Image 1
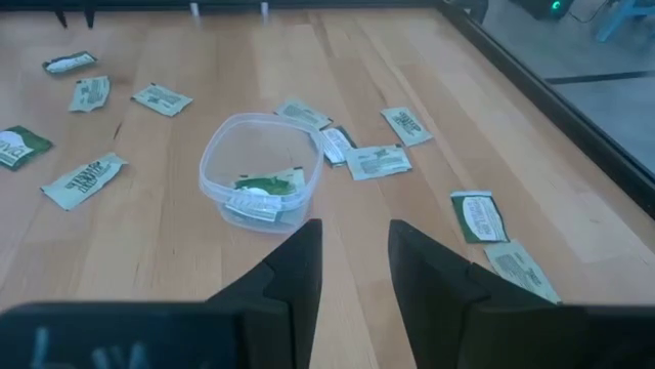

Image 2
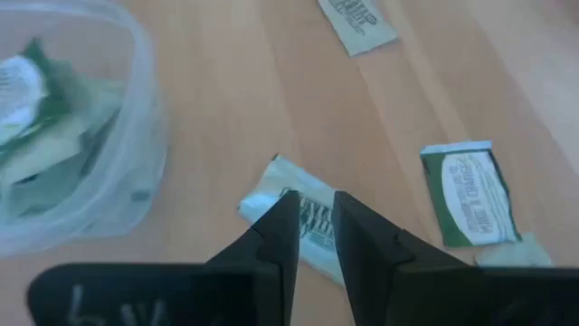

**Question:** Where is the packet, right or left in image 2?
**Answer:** right

